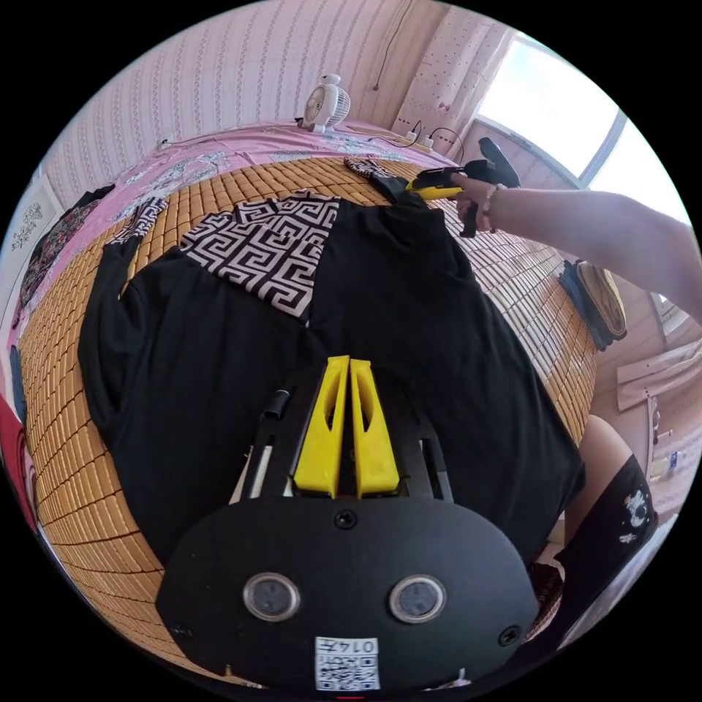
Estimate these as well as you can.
Who's farther from the camera here, the spot at pixel <397, 523> or the spot at pixel <186, 303>? Answer: In terms of distance to the camera, between the spot at pixel <397, 523> and the spot at pixel <186, 303> the larger belongs to the spot at pixel <186, 303>.
I'd like the distance from the camera to the spot at pixel <186, 240>. Answer: The spot at pixel <186, 240> is at a depth of 210 millimeters.
What's nearer the camera in this picture, the spot at pixel <193, 376> or the spot at pixel <510, 455>? Answer: The nearer to the camera, of the spot at pixel <193, 376> and the spot at pixel <510, 455>, is the spot at pixel <193, 376>.
From where this photo was taken, how far away is the spot at pixel <168, 322>? Answer: The distance from the camera to the spot at pixel <168, 322> is 177 millimeters.
Could you estimate how far the spot at pixel <186, 266> is from the camera? Answer: The spot at pixel <186, 266> sits 201 millimeters from the camera.
Give the 3D distance separating the spot at pixel <168, 322> and the spot at pixel <397, 523>. Answer: distance from the spot at pixel <168, 322> to the spot at pixel <397, 523> is roughly 273 millimeters
